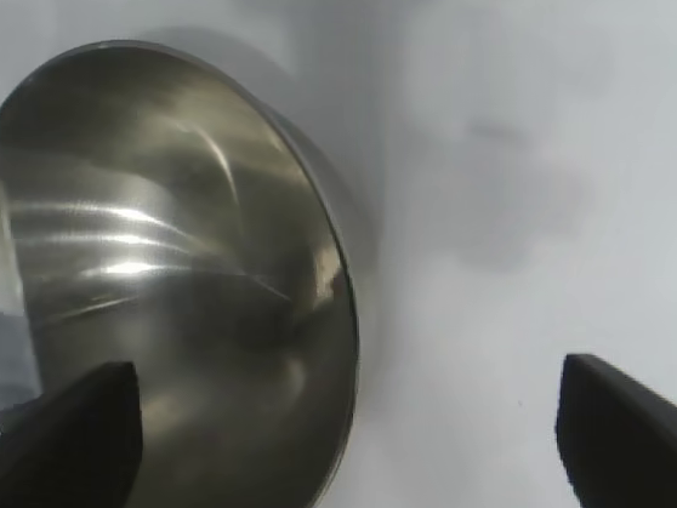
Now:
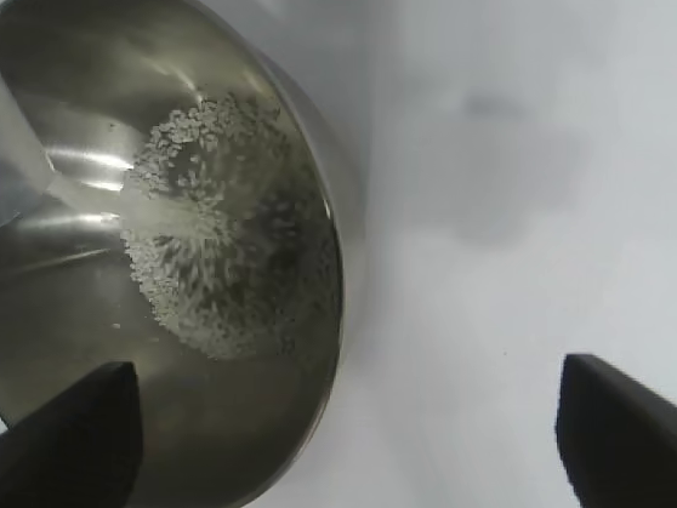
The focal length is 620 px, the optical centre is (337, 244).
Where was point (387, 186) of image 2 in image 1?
[401, 235]
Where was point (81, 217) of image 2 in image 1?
[102, 269]
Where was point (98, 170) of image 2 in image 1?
[119, 223]
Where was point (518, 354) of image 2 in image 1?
[535, 402]
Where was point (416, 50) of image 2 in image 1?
[426, 105]
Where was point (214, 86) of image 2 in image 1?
[232, 142]
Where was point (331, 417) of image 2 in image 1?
[349, 466]
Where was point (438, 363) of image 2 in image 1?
[455, 411]
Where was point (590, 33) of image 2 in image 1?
[594, 88]
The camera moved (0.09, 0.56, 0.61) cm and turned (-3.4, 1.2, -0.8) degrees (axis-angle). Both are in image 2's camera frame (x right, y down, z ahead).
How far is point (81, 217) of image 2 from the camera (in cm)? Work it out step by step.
In image 1: (102, 269)
Lens distortion: small
With the camera's turn undone = (102, 269) rotated by (3.4, -1.2, 0.8) degrees = (87, 229)
Parallax in y = 229 - 217 = 12 px
Pixels from centre = 229 - 244 = -15 px
Depth = (focal length · move down - pixels from centre · move ahead) / parallax = (620 · 0.56 - (-15) · 0.61) / 12 = (347.2 - (-9.15)) / 12 = 356.35 / 12 = 29.7 cm
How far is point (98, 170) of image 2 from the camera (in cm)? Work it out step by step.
In image 1: (119, 223)
Lens distortion: small
With the camera's turn undone = (119, 223) rotated by (3.4, -1.2, 0.8) degrees = (104, 183)
Parallax in y = 183 - 170 = 13 px
Pixels from centre = 183 - 244 = -61 px
Depth = (focal length · move down - pixels from centre · move ahead) / parallax = (620 · 0.56 - (-61) · 0.61) / 13 = (347.2 - (-37.21)) / 13 = 384.41 / 13 = 29.6 cm
